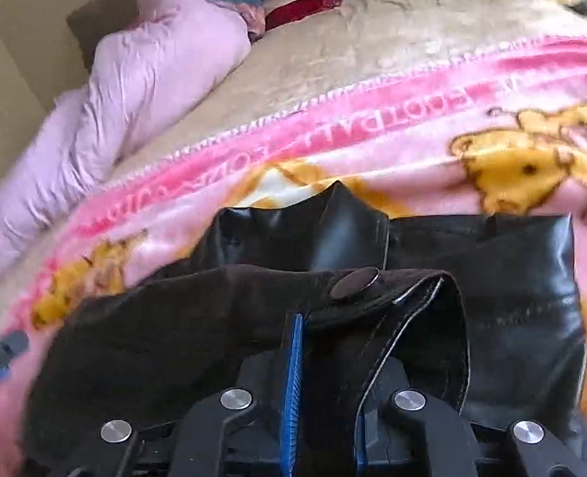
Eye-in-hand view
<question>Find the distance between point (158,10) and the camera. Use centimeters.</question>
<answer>It's roughly 90 cm from the lens.</answer>
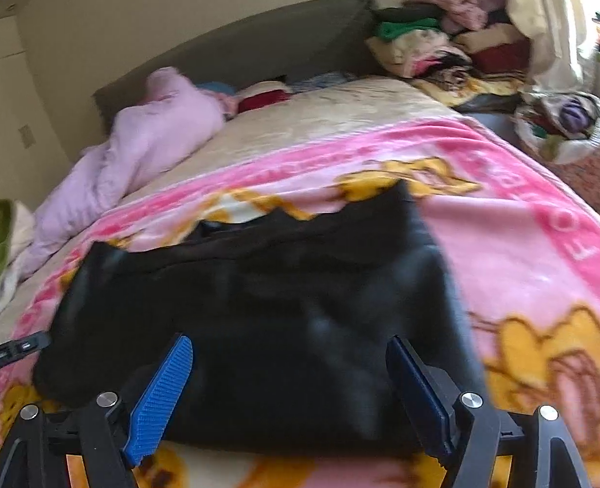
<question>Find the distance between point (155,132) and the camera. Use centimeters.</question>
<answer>It's roughly 88 cm from the lens.</answer>
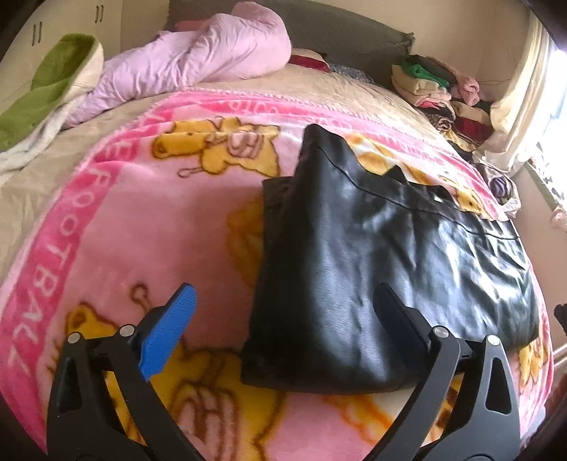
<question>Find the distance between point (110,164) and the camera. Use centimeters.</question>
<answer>It's roughly 23 cm from the lens.</answer>
